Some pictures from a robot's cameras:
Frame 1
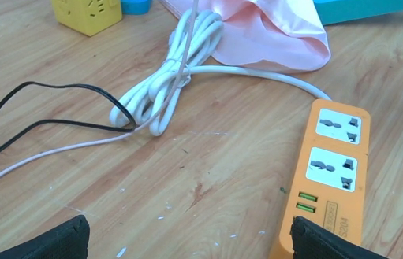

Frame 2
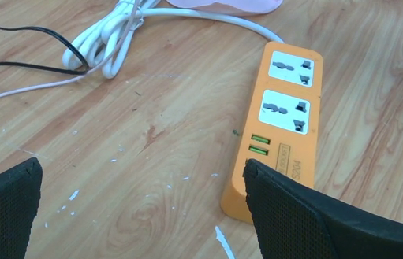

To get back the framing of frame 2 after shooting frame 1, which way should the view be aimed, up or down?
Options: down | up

down

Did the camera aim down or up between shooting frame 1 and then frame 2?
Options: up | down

down

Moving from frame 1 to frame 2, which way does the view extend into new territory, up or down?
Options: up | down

down

